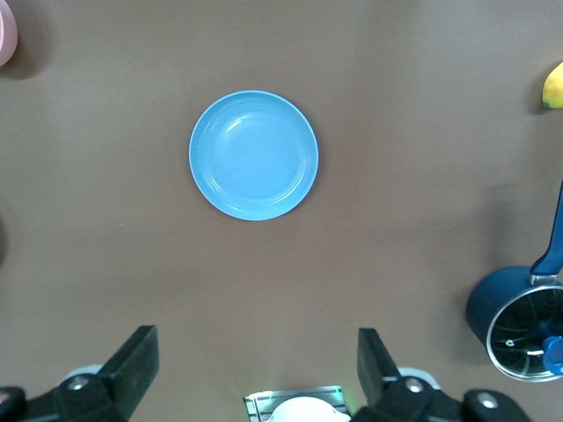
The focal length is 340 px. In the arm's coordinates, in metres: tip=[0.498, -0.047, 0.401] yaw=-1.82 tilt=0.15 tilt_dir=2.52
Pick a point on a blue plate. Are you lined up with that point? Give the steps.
Blue plate: at (253, 156)
Spot straight below the gripper: (288, 186)
Error right in the picture ~ -0.055 m
Error up in the picture ~ 0.049 m
Picture right, in the arm's axes = (cos(yaw), sin(yaw)) = (cos(-1.82), sin(-1.82)) = (-0.247, -0.969)
Picture up, in the arm's axes = (-sin(yaw), cos(yaw)) = (0.969, -0.247)
Move = error right * picture right + error up * picture up = -0.055 * (-0.247, -0.969) + 0.049 * (0.969, -0.247) = (0.061, 0.041) m
Goal = tip + move = (0.498, -0.047) + (0.061, 0.041) = (0.559, -0.006) m
Distance to move = sqrt(0.061**2 + 0.041**2) = 0.073 m
Lined up (within 0.02 m)? 0.073 >= 0.02, so no
